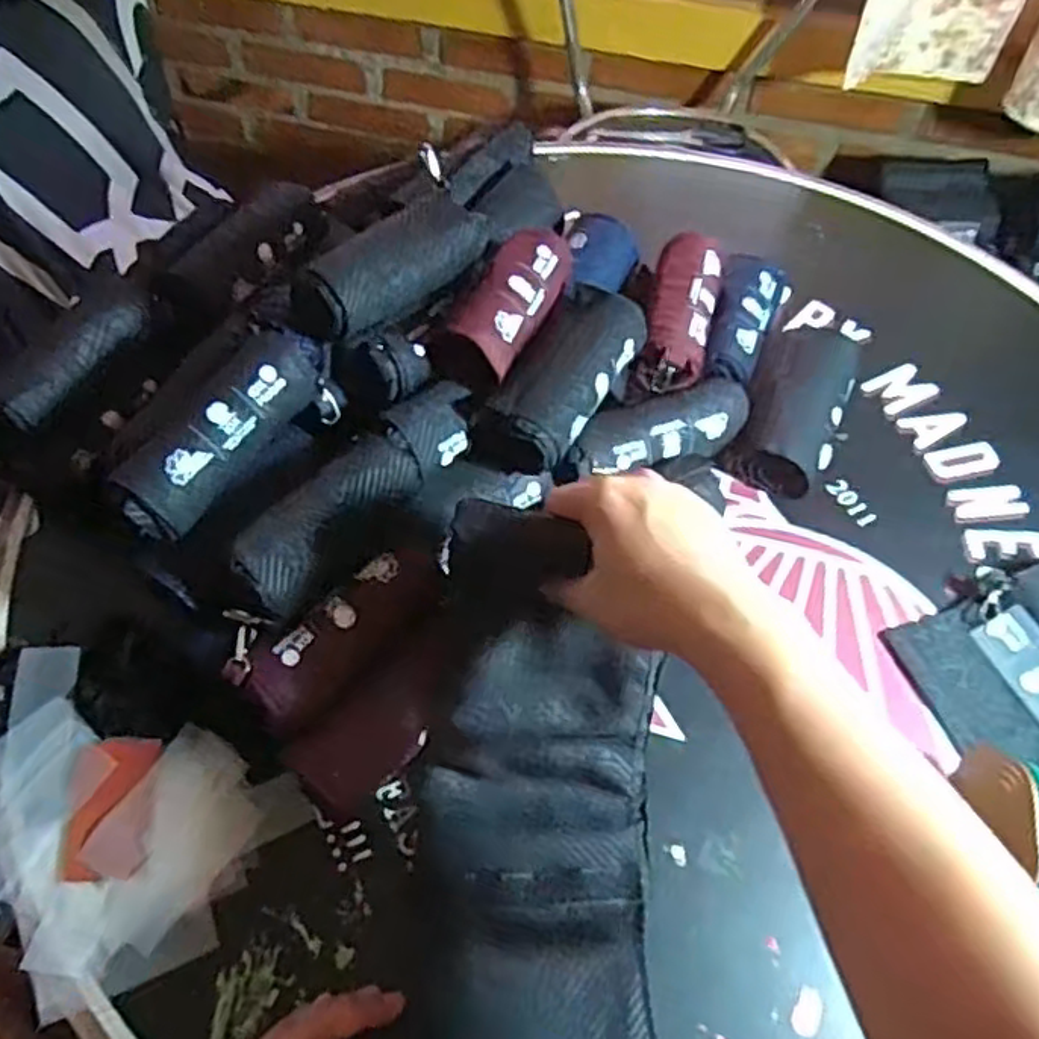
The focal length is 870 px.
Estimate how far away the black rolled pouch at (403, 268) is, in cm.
61.9
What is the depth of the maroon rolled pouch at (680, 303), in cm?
71.7
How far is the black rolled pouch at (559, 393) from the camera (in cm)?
63.7
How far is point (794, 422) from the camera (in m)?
0.69
